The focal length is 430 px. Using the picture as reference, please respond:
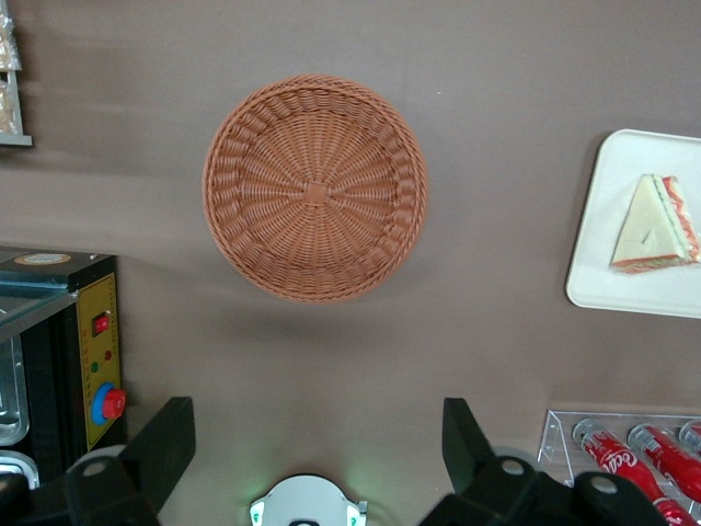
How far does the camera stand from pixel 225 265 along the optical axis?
626 millimetres

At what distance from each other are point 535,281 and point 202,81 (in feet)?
1.832

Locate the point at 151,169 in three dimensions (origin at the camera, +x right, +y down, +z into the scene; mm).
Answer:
(-281, -138, 589)

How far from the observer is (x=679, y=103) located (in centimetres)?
59.6

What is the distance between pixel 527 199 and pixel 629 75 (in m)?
0.213

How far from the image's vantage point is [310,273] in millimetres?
612

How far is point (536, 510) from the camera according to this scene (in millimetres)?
97

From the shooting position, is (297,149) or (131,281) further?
(131,281)

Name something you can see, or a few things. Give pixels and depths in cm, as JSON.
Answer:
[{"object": "round reddish-brown wicker basket", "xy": [317, 186], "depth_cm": 59.2}, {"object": "cream tray", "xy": [623, 279], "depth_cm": 65.4}, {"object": "sandwich", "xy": [654, 225], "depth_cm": 62.9}]

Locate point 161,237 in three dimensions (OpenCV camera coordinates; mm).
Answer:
(-278, -46, 612)

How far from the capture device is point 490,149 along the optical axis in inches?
23.66

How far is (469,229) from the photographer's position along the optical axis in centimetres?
62.9

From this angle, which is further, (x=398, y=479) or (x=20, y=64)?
(x=398, y=479)

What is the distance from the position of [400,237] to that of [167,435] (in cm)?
48.3

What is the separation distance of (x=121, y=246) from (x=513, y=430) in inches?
27.05

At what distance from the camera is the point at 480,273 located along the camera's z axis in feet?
2.119

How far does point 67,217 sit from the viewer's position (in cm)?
60.0

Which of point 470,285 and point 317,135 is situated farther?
point 470,285
